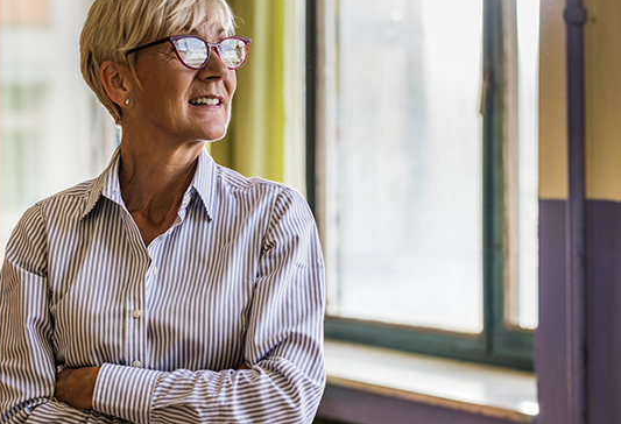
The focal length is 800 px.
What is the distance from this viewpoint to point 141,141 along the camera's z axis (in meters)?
1.44

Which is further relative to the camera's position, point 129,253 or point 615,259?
point 615,259

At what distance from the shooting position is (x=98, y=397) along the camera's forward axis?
1.26 metres

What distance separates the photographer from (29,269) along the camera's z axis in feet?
4.50

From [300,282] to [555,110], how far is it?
86 centimetres

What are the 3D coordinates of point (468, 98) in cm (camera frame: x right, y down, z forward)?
(51, -36, 256)

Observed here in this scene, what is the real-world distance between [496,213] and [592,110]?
0.64 m

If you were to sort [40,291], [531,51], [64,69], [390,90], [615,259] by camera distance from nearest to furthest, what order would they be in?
[40,291] < [615,259] < [531,51] < [390,90] < [64,69]

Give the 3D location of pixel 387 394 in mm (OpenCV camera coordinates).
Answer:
(215, 509, 2232)

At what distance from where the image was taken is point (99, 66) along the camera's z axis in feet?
4.73

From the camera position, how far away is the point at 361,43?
2868mm

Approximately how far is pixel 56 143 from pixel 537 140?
10.1 feet

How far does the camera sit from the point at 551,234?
1867mm

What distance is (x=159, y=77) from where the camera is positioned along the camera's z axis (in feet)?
4.52

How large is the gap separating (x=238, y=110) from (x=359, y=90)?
50 cm

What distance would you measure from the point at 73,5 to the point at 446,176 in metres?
2.52

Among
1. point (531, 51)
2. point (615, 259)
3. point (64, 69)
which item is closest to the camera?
point (615, 259)

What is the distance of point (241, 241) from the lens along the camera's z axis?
134 centimetres

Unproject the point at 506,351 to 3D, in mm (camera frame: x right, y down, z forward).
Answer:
(584, 416, 2390)

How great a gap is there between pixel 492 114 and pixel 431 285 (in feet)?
2.08

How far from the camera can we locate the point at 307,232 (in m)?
1.37

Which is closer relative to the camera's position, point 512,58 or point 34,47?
point 512,58

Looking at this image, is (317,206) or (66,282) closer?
(66,282)
